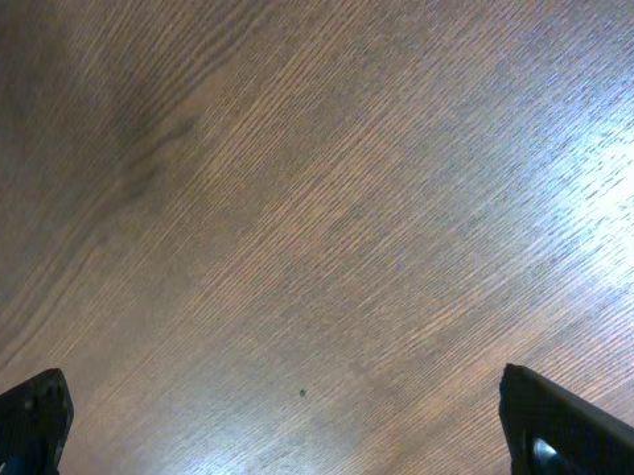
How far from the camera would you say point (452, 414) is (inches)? around 11.1 in
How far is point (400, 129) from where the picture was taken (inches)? around 9.1 in
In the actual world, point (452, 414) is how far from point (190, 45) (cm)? around 27.2 cm
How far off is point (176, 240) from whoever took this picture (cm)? around 26.2 cm
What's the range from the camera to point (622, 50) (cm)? around 21.1 cm
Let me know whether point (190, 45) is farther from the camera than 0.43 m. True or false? false
